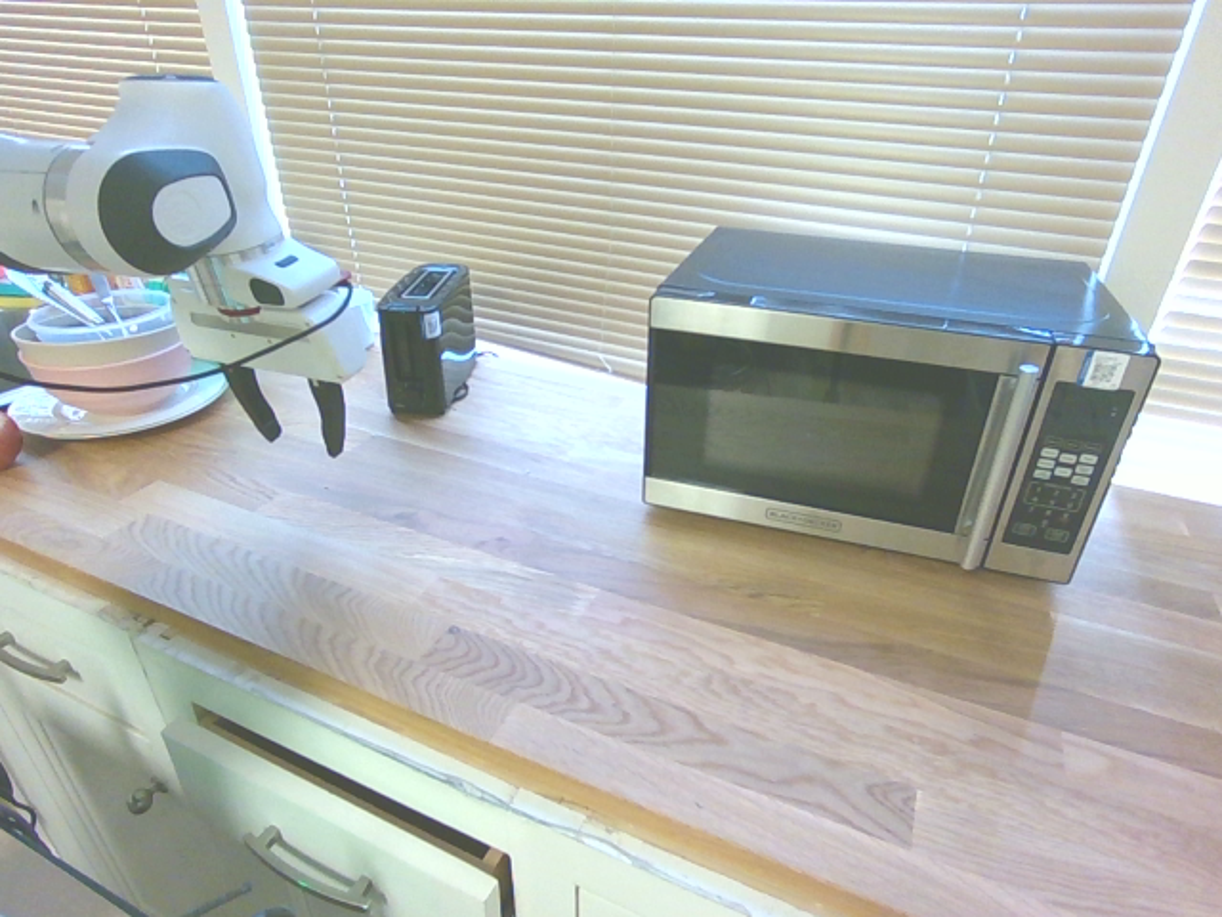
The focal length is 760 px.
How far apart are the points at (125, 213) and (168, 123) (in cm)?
8.6
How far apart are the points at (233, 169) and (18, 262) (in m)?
0.17
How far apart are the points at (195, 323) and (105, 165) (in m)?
0.23
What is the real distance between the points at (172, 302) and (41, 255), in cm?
16.2
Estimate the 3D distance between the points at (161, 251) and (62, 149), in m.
0.09
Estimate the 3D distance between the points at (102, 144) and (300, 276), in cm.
15.9
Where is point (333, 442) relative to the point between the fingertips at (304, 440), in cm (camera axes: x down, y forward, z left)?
0.3, -3.2, -4.2
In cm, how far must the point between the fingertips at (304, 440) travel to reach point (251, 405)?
6.1
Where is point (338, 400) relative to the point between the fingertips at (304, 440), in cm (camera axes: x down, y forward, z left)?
-3.8, -4.6, -5.2
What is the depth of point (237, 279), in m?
0.63
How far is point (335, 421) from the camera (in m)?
0.74
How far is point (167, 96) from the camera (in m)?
0.56
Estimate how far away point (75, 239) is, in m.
0.53
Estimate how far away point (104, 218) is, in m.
0.52
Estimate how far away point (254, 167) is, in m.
0.62
